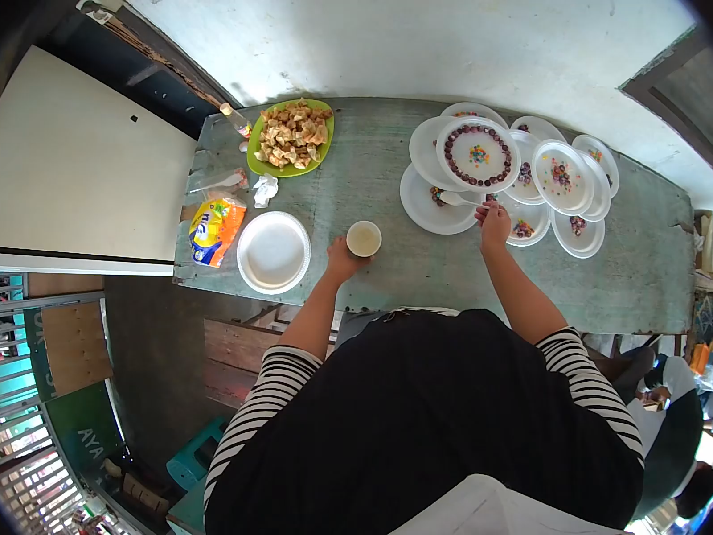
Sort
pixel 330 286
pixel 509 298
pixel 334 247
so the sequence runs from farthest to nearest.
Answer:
1. pixel 334 247
2. pixel 330 286
3. pixel 509 298

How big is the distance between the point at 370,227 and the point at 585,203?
59.7 cm

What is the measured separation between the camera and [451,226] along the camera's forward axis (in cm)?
63.7

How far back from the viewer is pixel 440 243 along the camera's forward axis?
63.6cm

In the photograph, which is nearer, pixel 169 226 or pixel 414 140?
pixel 414 140

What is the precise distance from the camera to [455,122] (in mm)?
587

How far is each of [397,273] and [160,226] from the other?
2.528ft

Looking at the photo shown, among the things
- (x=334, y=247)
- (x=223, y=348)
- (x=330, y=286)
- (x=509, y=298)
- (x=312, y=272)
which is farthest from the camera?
(x=223, y=348)

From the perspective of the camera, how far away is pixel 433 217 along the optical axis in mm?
642

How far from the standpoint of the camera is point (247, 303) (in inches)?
61.06

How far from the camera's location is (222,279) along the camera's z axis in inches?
28.34

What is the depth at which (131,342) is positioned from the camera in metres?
1.740

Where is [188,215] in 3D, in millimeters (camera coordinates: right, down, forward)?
(-540, -170, 751)

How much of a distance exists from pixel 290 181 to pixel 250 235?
17.8cm

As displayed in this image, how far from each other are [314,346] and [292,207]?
0.402 meters

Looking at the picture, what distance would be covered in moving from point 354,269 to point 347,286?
0.095 metres

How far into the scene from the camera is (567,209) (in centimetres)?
53.5

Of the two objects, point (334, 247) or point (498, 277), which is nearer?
point (498, 277)

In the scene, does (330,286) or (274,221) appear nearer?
(330,286)

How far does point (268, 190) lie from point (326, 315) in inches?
14.91

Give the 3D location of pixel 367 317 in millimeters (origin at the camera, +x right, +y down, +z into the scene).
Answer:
(26, 120, 652)

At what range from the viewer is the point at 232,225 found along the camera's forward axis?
0.690 metres

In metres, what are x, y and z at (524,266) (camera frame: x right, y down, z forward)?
(0.434, -0.005, 0.616)
